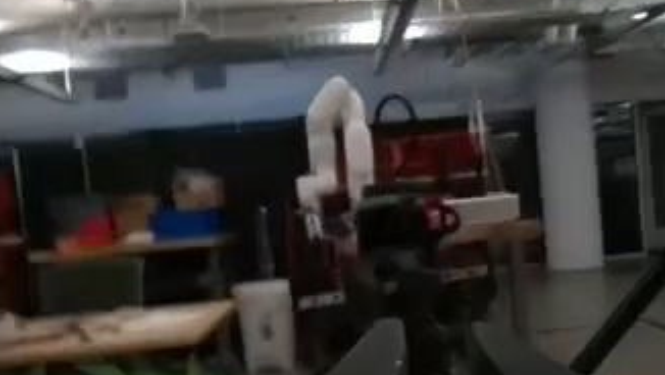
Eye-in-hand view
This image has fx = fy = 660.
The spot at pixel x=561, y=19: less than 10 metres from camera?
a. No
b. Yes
b. Yes
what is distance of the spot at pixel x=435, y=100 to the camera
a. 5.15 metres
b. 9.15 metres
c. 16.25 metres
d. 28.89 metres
a. 5.15 metres
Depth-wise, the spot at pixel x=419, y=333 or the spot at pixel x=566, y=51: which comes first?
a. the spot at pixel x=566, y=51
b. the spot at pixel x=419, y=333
b. the spot at pixel x=419, y=333
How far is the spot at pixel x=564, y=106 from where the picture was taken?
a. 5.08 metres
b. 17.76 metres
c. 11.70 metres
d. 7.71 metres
a. 5.08 metres
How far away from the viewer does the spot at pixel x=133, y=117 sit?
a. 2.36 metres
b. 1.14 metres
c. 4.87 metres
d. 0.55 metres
c. 4.87 metres
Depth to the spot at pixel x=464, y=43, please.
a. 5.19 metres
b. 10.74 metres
a. 5.19 metres
